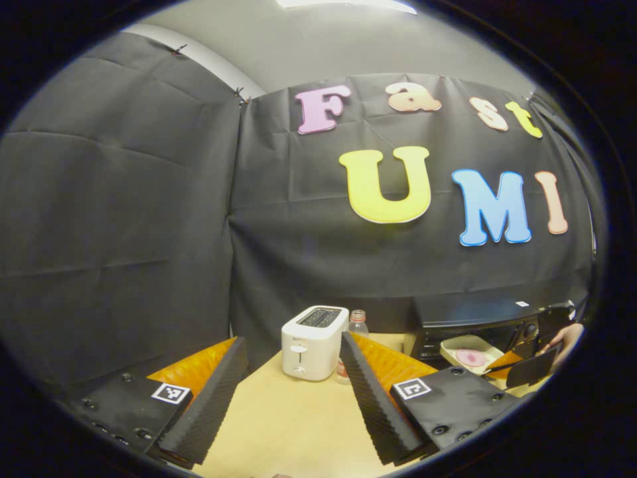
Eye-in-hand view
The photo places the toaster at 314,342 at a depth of 0.438 m.
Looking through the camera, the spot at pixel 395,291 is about 0.732 m away.
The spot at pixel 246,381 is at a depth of 0.437 m.
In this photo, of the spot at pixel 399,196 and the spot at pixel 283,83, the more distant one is the spot at pixel 283,83.
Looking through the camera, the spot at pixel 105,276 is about 0.360 m away.
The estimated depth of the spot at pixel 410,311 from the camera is 0.579 m.
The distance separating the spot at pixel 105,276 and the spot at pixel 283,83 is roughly 2.969 m.
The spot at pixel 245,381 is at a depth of 0.435 m.
